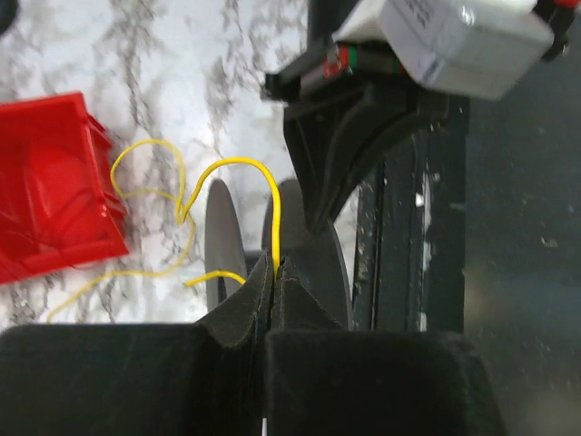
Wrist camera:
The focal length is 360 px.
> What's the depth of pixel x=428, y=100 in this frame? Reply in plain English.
The range from the camera to pixel x=428, y=100 is 16.7 cm.
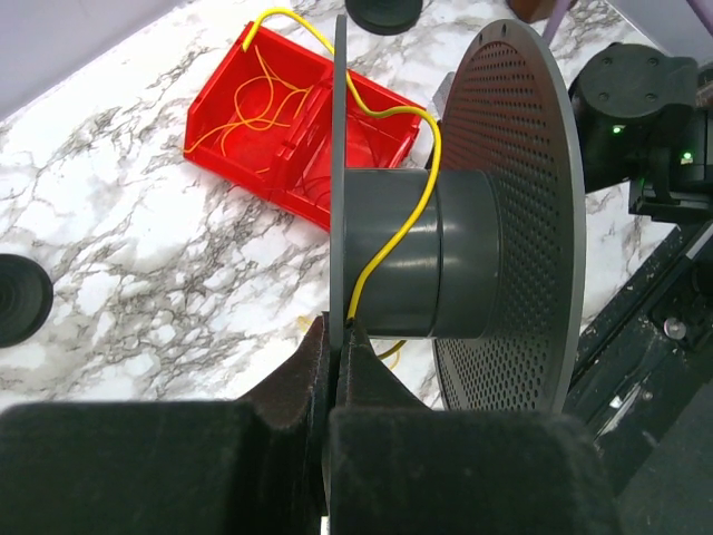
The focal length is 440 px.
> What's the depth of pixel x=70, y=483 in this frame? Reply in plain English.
The range from the camera to pixel x=70, y=483 is 3.1 cm.
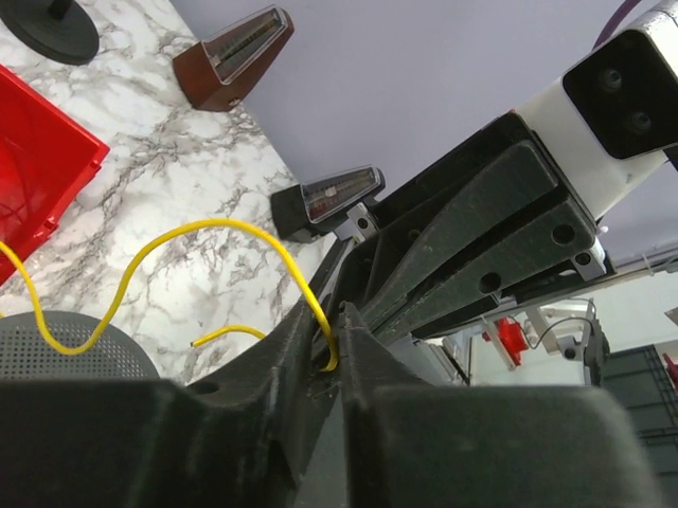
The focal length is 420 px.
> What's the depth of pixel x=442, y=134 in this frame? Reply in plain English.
The range from the camera to pixel x=442, y=134 is 78.3 cm.
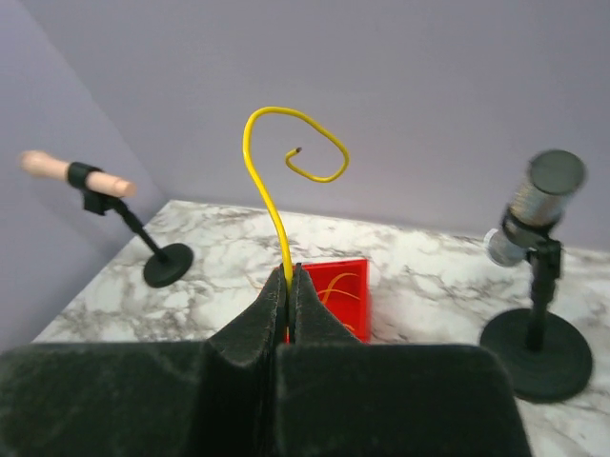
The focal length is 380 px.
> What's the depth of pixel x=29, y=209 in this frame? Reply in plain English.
The range from the camera to pixel x=29, y=209 is 72.6 cm.
